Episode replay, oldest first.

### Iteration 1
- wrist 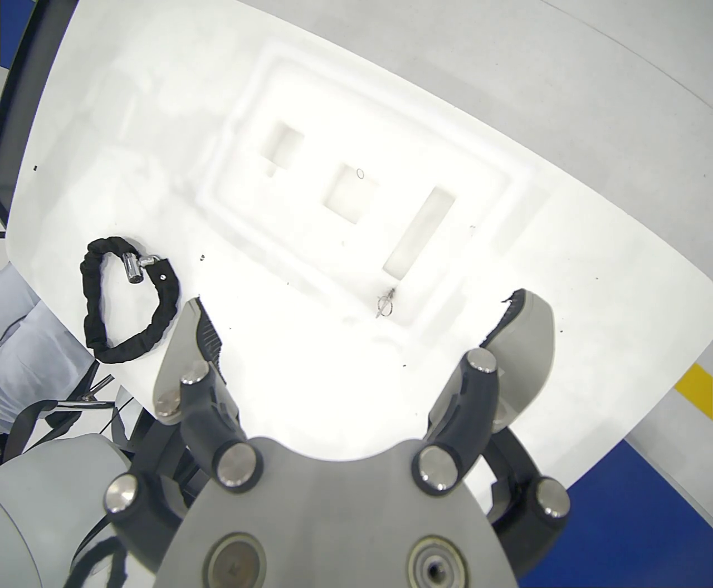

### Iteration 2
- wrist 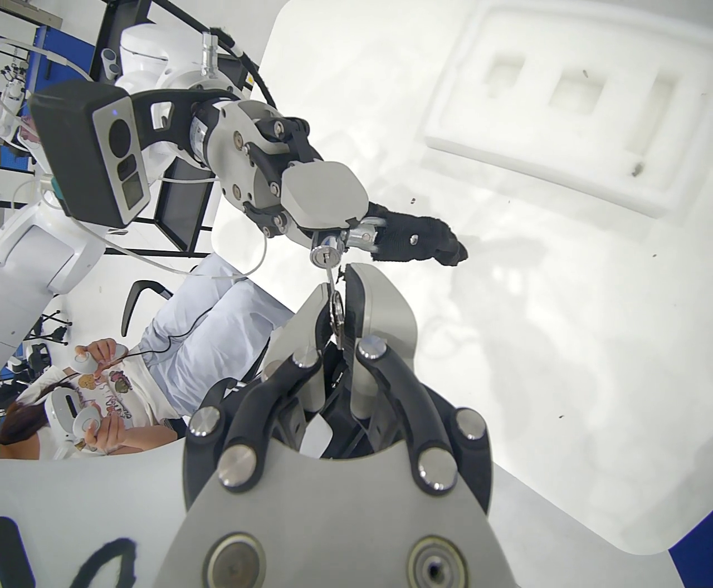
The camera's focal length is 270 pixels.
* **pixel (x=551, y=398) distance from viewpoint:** 342 mm
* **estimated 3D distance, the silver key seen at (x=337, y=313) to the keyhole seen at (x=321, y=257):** 54 mm
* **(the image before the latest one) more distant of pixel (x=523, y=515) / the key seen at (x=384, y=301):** The key seen at (x=384, y=301)
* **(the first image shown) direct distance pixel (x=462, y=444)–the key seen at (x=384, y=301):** 220 mm
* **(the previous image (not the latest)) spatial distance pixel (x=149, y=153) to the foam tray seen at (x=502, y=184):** 459 mm
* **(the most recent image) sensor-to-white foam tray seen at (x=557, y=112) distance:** 308 mm
